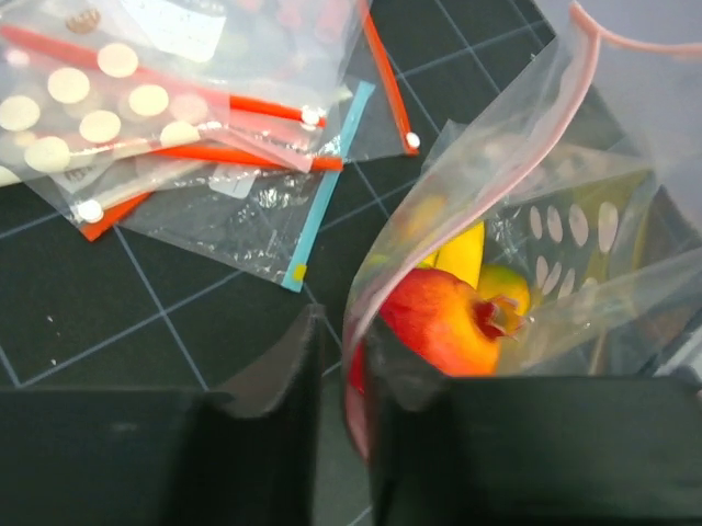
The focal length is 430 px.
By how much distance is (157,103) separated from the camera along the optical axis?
0.333 meters

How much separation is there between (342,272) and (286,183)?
93 millimetres

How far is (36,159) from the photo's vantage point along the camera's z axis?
0.306 m

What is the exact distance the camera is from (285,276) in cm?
36.1

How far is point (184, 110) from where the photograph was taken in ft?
1.118

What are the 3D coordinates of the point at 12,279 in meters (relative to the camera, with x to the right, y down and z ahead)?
(-0.245, 0.011, 0.308)

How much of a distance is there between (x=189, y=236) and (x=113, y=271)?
62mm

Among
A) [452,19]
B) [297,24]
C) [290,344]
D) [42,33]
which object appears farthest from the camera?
[452,19]

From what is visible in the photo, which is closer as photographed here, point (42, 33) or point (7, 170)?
point (7, 170)

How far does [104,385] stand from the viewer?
307 mm

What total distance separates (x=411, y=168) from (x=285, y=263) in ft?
0.533

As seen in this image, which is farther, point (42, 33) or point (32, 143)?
point (42, 33)

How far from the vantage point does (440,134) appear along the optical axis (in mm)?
448

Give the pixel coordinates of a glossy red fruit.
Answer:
(439, 322)

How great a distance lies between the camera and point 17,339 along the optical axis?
0.299 metres

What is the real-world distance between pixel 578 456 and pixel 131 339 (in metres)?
0.343

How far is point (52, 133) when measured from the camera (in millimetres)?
313

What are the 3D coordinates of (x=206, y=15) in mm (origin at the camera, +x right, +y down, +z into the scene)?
(-134, -230, 393)
